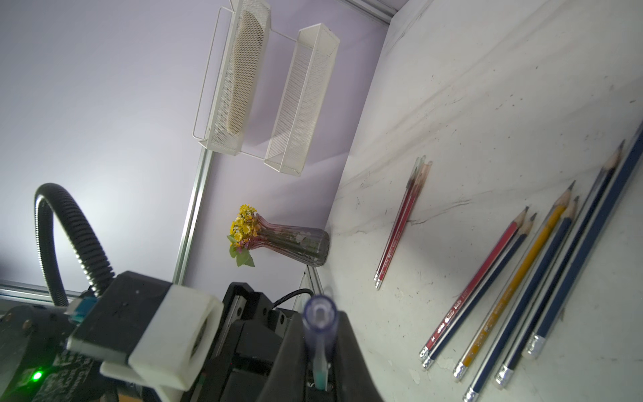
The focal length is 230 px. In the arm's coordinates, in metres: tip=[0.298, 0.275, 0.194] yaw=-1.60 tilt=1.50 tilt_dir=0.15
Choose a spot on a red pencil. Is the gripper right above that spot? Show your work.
Red pencil: pixel (516, 222)
Spot straight below the gripper: (598, 385)
Error right in the image ≈ 0.030 m, ignoring height (the point only appears left of the landing spot because of the viewpoint)
Error up in the image ≈ 0.100 m
Image right, in the arm's axes = (cos(yaw), sin(yaw)) = (cos(-1.60), sin(-1.60)) = (-0.029, -1.000)
Image up, in the arm's axes = (-sin(yaw), cos(yaw)) = (1.000, -0.029)
Move = error right × image right + error up × image up = 0.030 × (-0.029, -1.000) + 0.100 × (1.000, -0.029) = (0.099, -0.033) m
Target = tip + move = (0.298, 0.275) + (0.099, -0.033) = (0.397, 0.242) m
Length of the move = √(0.099² + (-0.033)²) = 0.104 m
Lined up (within 0.02 m)? 0.104 ≥ 0.02, so no
